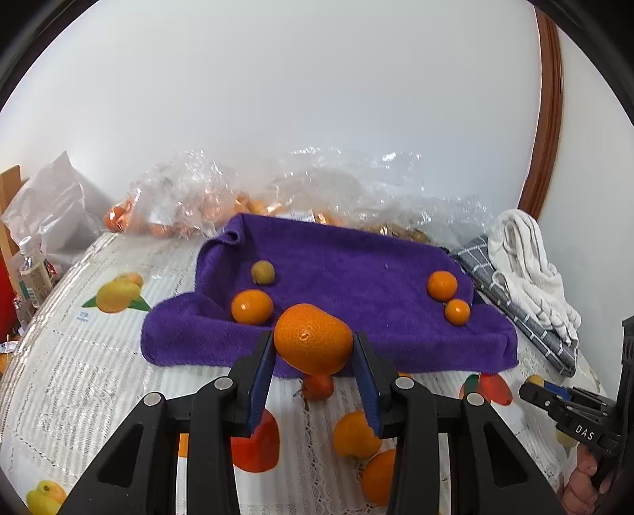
**Question:** which is nearer, pixel (490, 382) or pixel (305, 218)
**Answer:** pixel (490, 382)

**Question:** I want the one farther from the camera, the large orange at pixel (313, 339) or the purple towel at pixel (357, 277).
**Answer:** purple towel

**Question:** Give me the depth of pixel (227, 128). Answer in metres. Number only.
**Answer:** 0.353

**Question:** distance the purple towel at pixel (357, 277) and the large orange at pixel (313, 339)
Answer in metres. Number only.
**Answer:** 0.211

**Question:** the depth at pixel (300, 258)? Answer in metres. Number only.
**Answer:** 0.314

**Question:** How far away from the viewer does pixel (500, 204) sit? Answer in metres. Number only.
**Answer:** 0.499

**Question:** Estimate how far from the lens pixel (292, 223) is. Answer in metres. Number only.
**Answer:** 0.331

